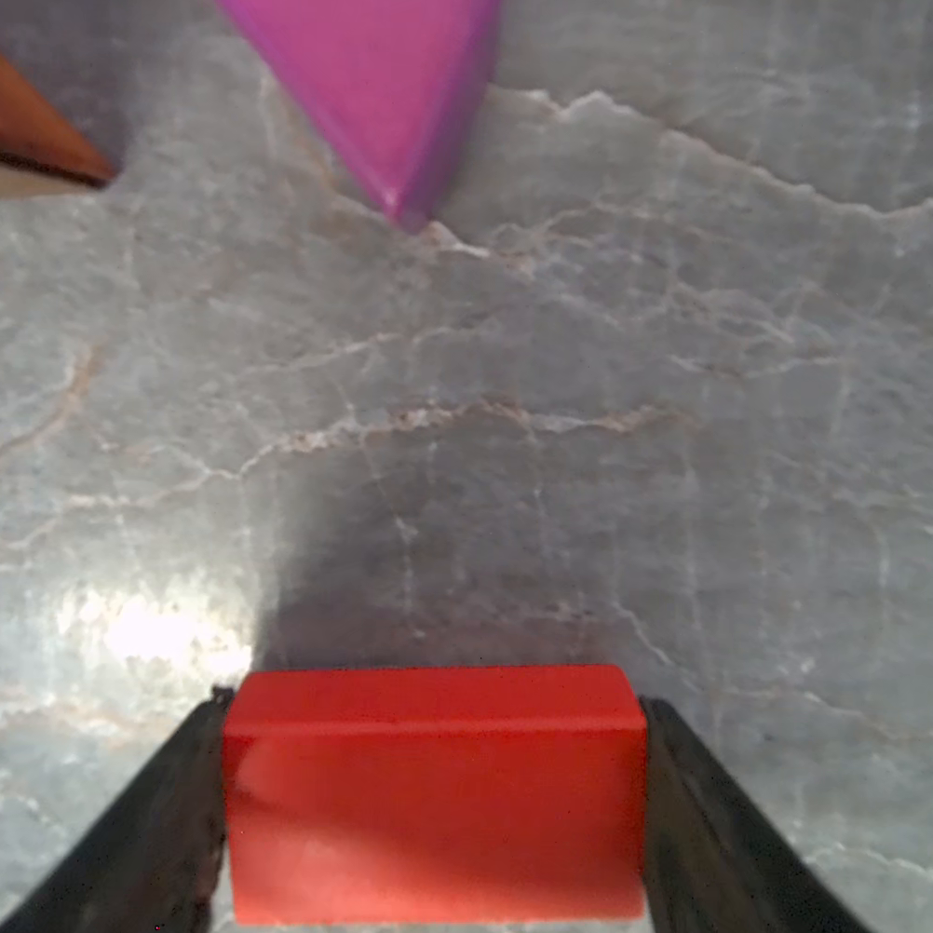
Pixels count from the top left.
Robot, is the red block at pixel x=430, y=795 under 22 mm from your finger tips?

yes

